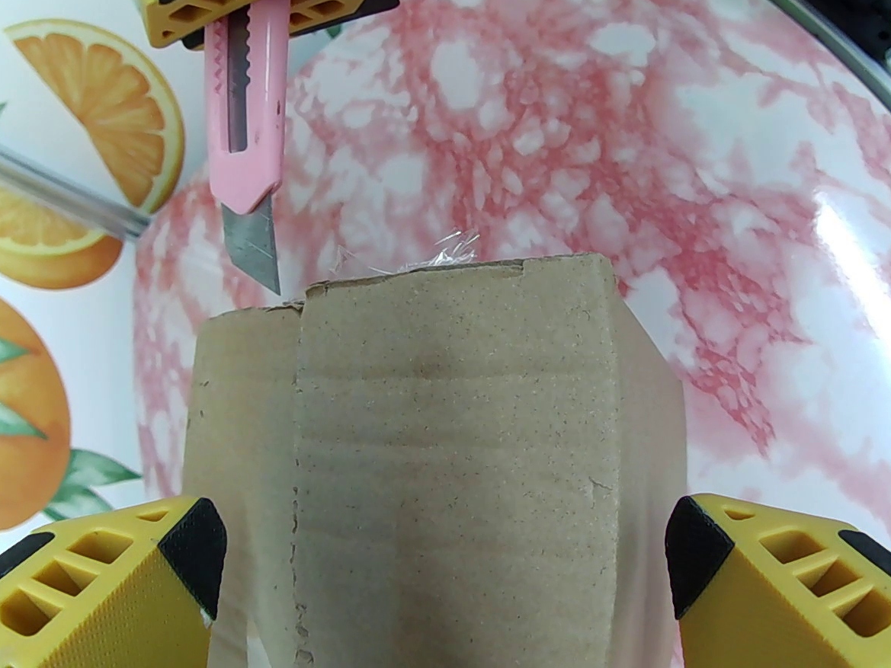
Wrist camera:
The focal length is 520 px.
Could you say whether the pink utility knife at column 247, row 43 or the blade at column 251, row 238 is closer to the end effector tips?
=> The blade is the nearer one.
